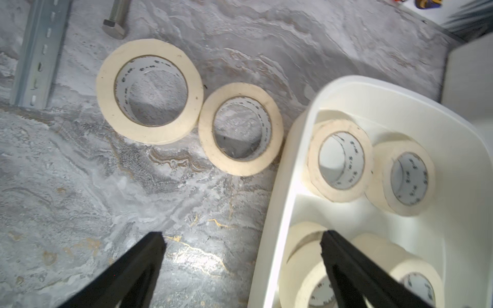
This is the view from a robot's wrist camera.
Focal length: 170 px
Would the art tape roll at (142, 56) get closer to the centre if the camera's view shifted right?
(A) yes (B) no

(B) no

Which border of the image, left or right, is farther from the art tape roll?
(A) left (B) right

(B) right

Suppose the bolt at (113, 29) gets nudged to the right in the picture; would it end up more centred?
(A) yes (B) no

(A) yes

